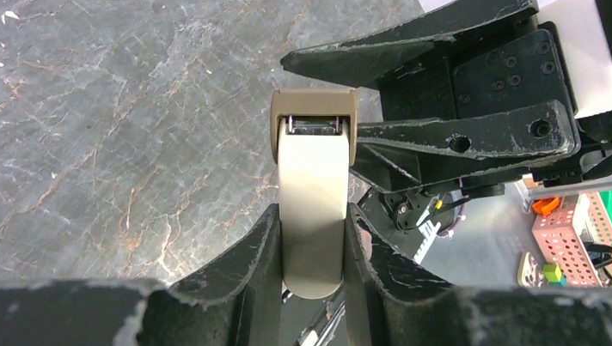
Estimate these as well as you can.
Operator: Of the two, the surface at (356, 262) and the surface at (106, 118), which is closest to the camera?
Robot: surface at (356, 262)
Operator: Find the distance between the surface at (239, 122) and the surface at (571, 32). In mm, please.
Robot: 296
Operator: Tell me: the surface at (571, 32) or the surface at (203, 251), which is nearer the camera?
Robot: surface at (571, 32)
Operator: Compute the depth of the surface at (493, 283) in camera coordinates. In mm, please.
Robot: 623
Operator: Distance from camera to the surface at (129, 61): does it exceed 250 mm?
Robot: yep
